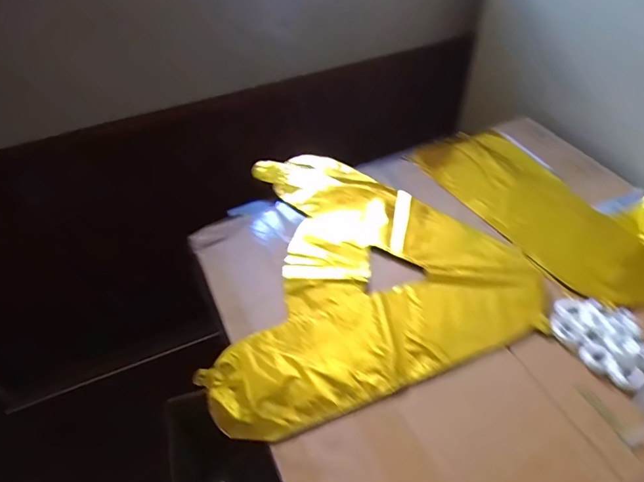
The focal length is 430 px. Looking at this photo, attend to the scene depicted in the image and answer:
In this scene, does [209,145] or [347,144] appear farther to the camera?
[347,144]

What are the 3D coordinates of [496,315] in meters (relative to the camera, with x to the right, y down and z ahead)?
(0.185, 0.079, 0.452)

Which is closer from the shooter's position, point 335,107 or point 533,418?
point 533,418

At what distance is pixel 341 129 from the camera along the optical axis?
1.115m

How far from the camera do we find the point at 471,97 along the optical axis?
881 millimetres

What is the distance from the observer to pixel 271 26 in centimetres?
89.8

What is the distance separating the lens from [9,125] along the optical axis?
26.15 inches

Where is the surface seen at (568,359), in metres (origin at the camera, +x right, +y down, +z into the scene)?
(0.240, 0.116, 0.415)

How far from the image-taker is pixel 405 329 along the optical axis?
443 millimetres

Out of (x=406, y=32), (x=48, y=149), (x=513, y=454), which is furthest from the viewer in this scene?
(x=406, y=32)

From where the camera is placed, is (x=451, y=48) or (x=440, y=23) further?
(x=440, y=23)

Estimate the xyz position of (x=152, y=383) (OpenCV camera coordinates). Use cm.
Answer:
(-56.3, 47.4, 141.3)

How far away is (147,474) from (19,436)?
43.5 cm

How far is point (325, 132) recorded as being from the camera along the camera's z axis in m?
1.110

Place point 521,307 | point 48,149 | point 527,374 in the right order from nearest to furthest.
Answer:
point 527,374 → point 521,307 → point 48,149

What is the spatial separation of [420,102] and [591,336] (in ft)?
2.807

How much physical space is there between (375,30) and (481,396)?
100.5 centimetres

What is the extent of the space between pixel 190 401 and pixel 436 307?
63.5 centimetres

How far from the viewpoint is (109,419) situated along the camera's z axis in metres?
1.398

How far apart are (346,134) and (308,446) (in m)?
0.889

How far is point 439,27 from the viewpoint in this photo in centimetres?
118.9

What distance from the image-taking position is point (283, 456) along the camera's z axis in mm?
369

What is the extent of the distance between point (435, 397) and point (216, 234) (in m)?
0.338
